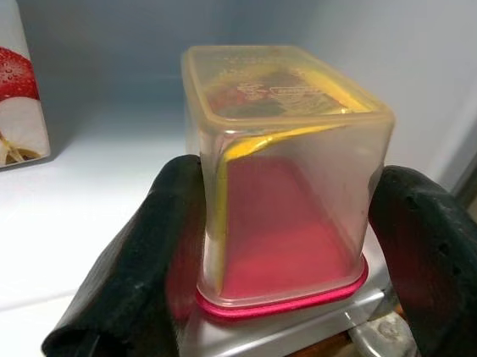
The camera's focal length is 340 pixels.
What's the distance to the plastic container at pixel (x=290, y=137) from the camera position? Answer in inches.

3.3

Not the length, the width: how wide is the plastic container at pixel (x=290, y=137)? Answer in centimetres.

4.5

